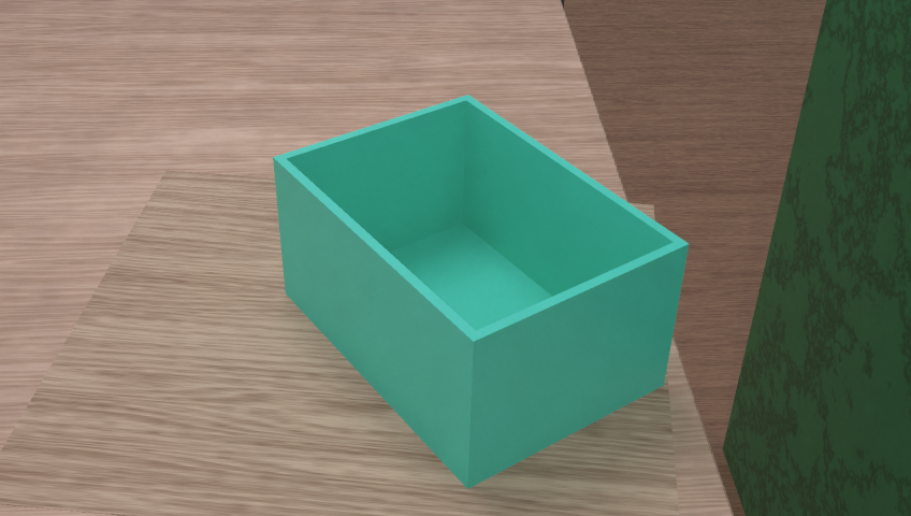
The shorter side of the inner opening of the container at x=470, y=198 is 15.9cm.
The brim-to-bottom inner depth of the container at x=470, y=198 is 11.7cm.
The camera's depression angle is 36°.
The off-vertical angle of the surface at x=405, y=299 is 0°.
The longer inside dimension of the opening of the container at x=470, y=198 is 23.0cm.
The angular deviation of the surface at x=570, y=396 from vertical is 0°.
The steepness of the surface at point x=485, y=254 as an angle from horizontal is 0°.
